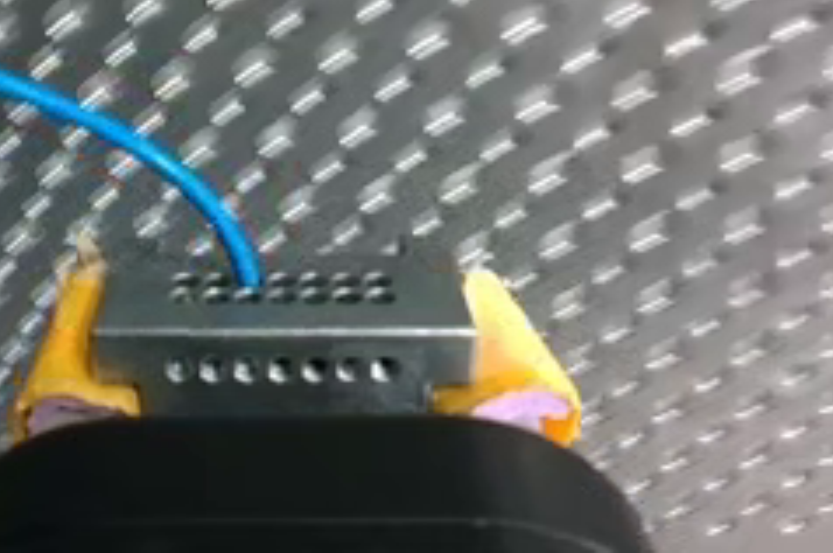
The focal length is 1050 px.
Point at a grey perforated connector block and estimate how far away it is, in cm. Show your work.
Location: (334, 341)
Edges: (96, 329), (474, 338)
Span in pixels = √((474 - 96)² + (338 - 329)²) = 378 px
True span ≈ 4.1 cm
Distance from the camera = focal length · true span / span in pixels = 1050 · 4.1 / 378 = 11.4 cm
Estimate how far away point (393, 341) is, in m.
0.113
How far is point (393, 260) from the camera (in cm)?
12.7
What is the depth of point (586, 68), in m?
0.224
